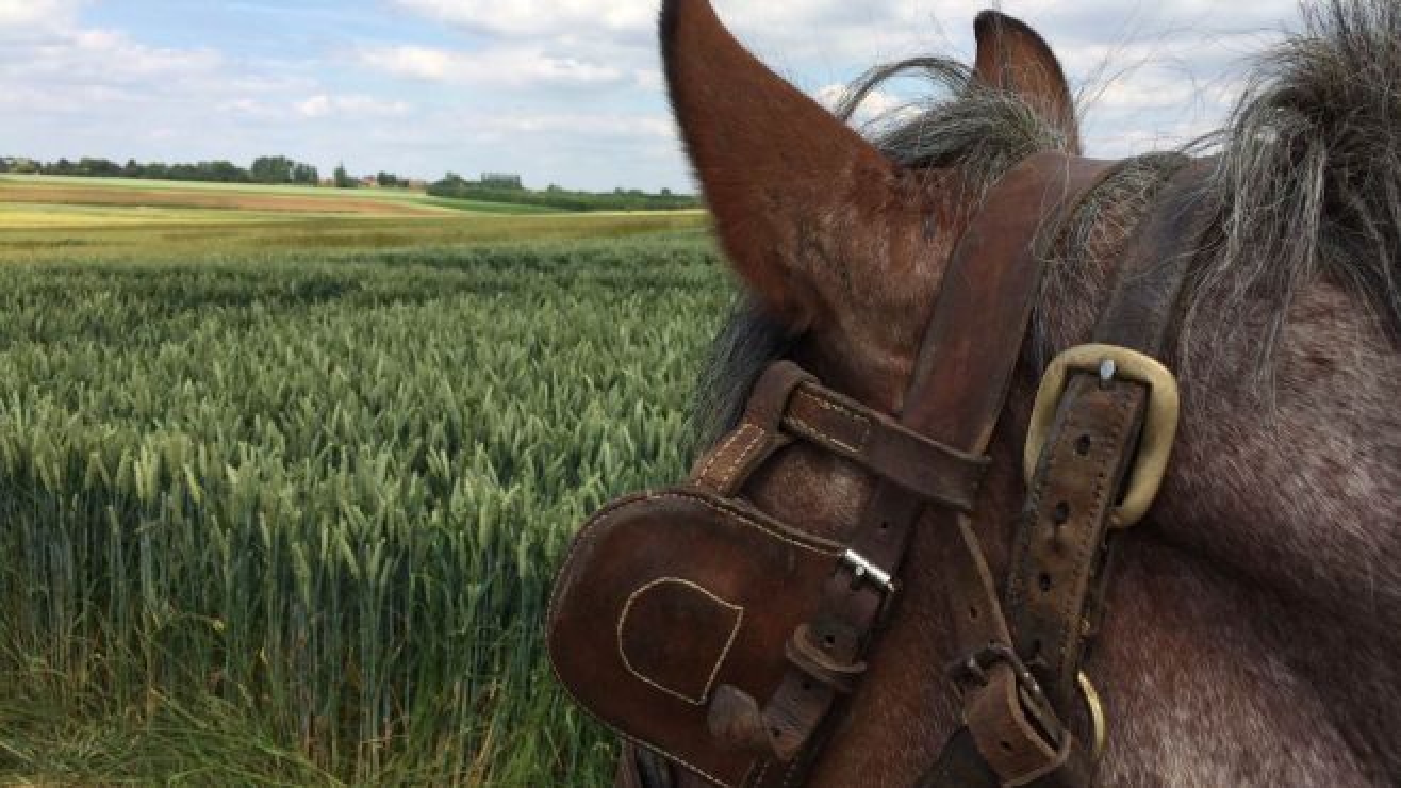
How wide is the brass buckle from the gripper's point of view? In centimeters, please. Leave out the unit.
=> 6.8
How far does the brass buckle lie from the point of view of this shot? In centimeters, please. Leave out the unit.
=> 78.2
